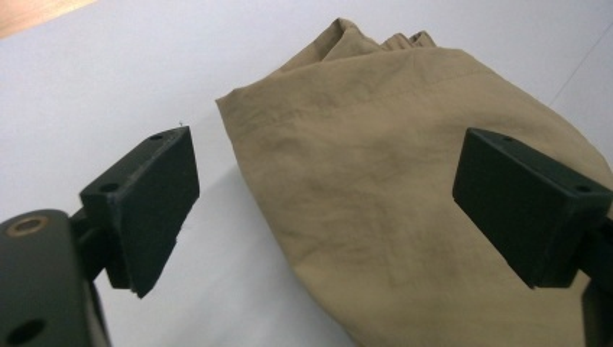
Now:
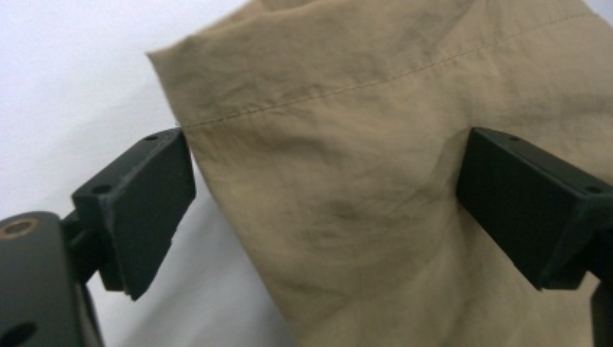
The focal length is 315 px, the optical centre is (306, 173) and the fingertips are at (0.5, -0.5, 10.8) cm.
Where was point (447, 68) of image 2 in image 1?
[390, 100]
